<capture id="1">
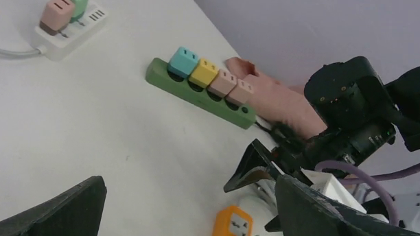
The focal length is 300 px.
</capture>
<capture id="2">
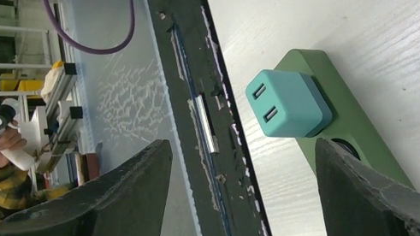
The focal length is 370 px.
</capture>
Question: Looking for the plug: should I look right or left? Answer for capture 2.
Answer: Right.

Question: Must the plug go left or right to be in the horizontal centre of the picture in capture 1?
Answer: Right.

